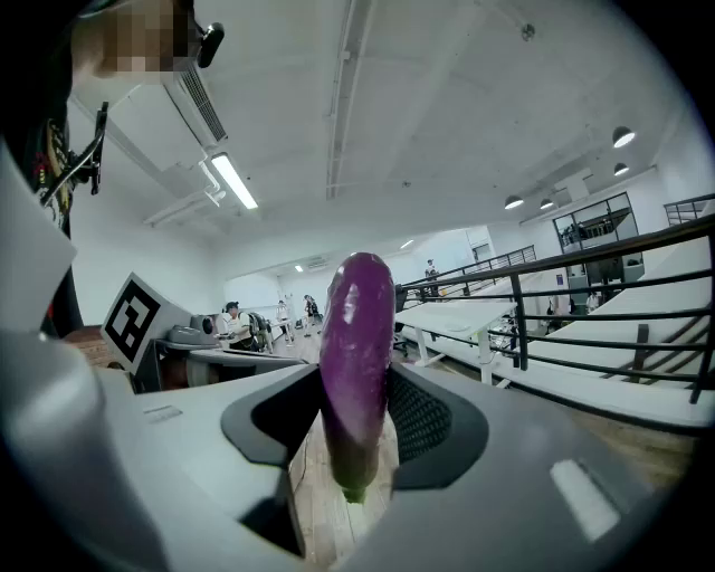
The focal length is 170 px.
The distance between the lens and pixel [454, 208] is 14ft.
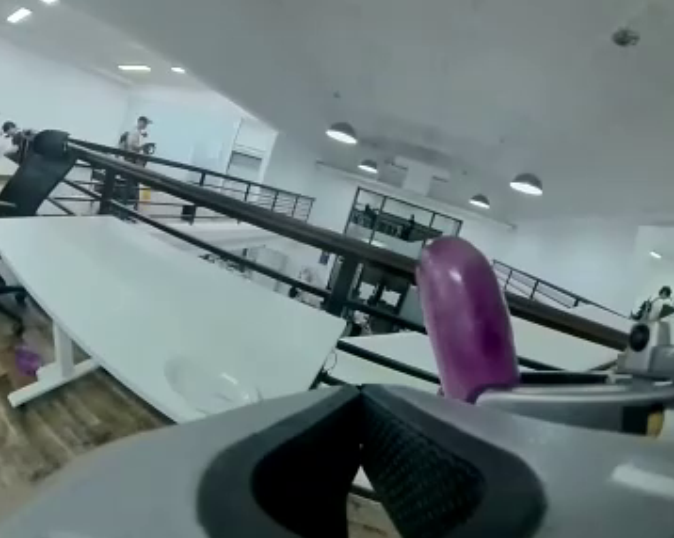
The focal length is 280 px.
The distance between the lens and pixel [528, 179] is 12ft.
